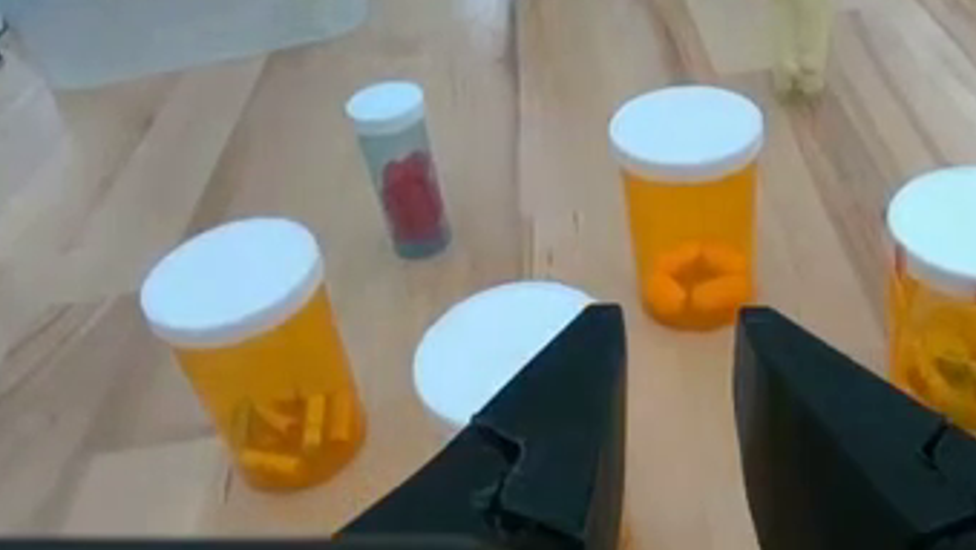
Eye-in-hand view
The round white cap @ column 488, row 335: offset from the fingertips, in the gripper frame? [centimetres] 3.4 cm to the left; 4.8 cm down; 8.4 cm forward
